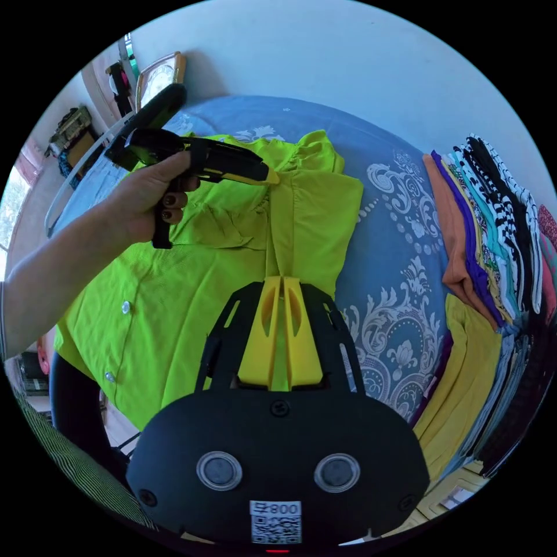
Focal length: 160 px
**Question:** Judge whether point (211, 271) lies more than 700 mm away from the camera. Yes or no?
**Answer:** No.

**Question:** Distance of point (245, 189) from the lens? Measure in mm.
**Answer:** 386

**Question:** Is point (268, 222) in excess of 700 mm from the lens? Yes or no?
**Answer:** No.

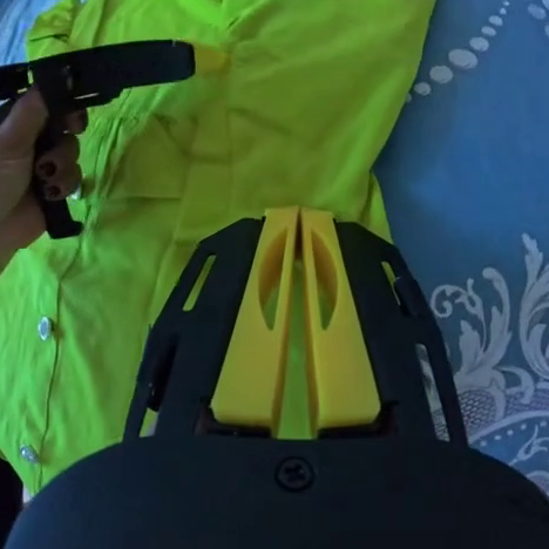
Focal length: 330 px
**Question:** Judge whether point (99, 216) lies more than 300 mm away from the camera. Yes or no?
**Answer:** Yes.

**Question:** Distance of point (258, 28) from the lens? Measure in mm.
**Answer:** 317

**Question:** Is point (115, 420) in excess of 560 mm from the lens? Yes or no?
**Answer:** No.

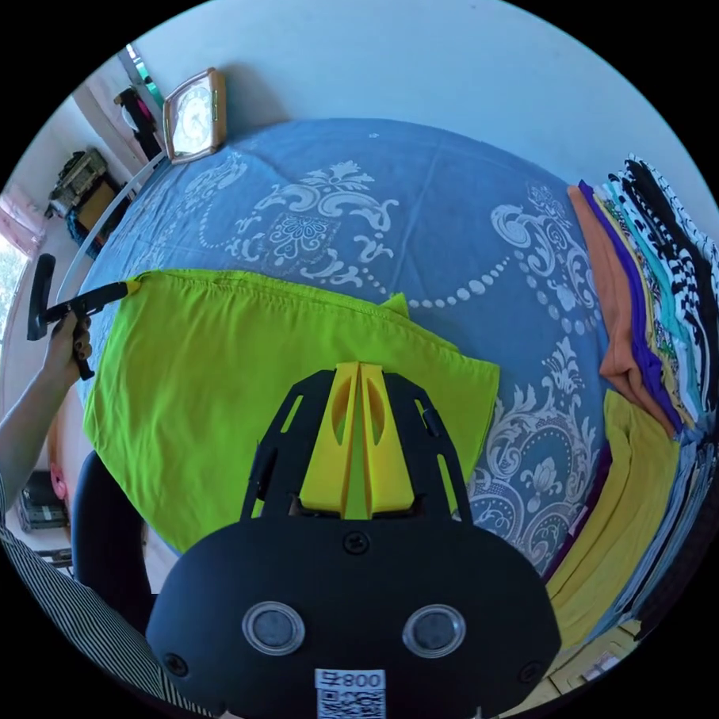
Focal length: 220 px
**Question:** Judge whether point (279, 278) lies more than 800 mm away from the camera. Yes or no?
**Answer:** No.

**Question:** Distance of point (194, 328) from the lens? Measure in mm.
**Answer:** 406

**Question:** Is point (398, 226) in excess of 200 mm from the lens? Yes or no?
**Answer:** Yes.

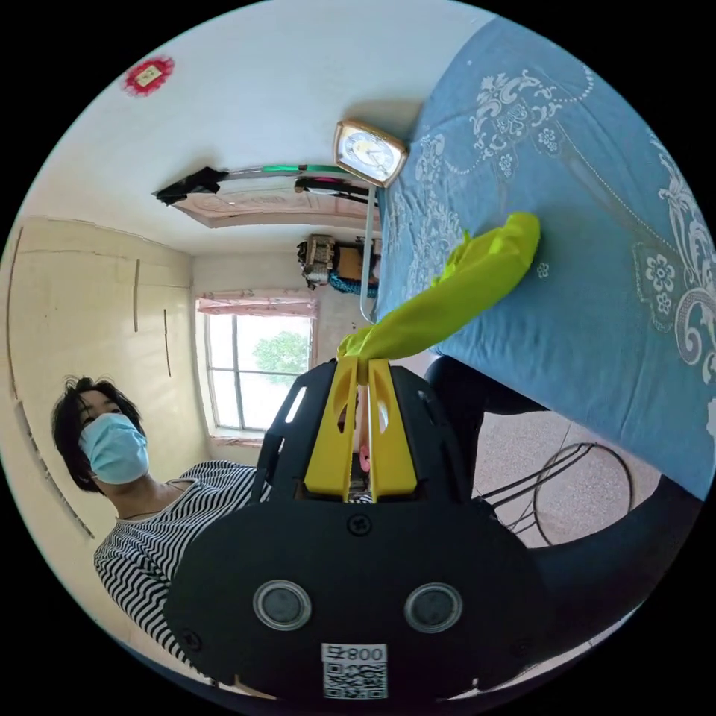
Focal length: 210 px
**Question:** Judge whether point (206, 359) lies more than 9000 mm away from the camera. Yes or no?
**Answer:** No.

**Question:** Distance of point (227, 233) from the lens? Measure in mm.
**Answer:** 3215

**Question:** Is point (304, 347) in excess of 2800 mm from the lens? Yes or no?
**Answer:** Yes.

